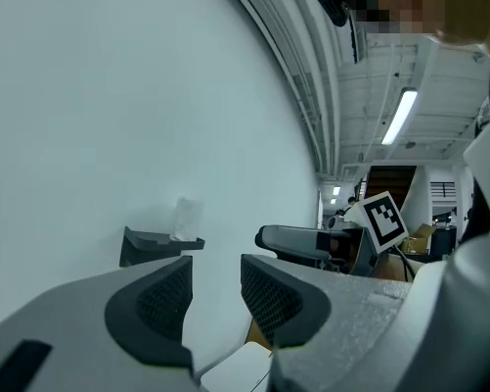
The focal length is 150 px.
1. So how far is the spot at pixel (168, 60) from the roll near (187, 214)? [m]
0.458
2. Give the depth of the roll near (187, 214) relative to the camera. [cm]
32.6
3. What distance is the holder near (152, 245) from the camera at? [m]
0.235
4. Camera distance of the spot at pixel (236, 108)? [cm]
60.4
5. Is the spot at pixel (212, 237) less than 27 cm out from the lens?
Nope.
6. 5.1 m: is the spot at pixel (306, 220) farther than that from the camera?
Nope.
